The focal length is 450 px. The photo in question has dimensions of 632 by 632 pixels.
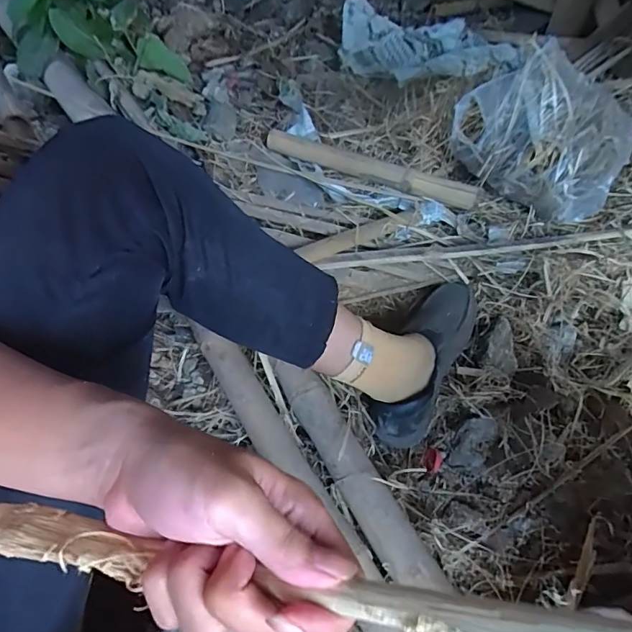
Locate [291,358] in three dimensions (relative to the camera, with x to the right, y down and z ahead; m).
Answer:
(-0.027, 0.049, 0.524)

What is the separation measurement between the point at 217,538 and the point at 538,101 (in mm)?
826

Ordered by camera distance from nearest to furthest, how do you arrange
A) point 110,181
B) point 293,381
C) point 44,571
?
point 44,571
point 110,181
point 293,381

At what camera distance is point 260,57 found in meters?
1.208

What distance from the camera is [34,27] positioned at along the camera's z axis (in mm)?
971

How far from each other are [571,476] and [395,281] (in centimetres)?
37.4

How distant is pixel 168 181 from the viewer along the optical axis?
41.1 cm

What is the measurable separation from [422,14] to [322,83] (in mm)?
563

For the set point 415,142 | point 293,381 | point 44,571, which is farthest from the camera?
point 415,142

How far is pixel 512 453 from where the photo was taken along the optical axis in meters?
0.589

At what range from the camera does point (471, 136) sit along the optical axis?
85.8cm

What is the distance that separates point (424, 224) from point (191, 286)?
50.2 centimetres

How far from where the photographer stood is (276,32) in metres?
1.318

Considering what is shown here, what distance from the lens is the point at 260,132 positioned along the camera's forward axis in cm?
103.4

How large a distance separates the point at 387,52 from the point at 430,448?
1.081 m

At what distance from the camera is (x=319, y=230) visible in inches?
29.93

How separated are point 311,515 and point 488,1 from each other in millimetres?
1779

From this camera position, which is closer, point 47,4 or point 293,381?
point 293,381

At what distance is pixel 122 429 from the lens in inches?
8.83

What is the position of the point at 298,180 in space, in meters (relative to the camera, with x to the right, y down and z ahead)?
(-0.033, -0.262, 0.894)

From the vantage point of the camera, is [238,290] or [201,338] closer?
[238,290]

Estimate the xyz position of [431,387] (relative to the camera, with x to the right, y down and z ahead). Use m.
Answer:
(0.153, 0.095, 0.585)

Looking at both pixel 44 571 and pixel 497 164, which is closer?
pixel 44 571
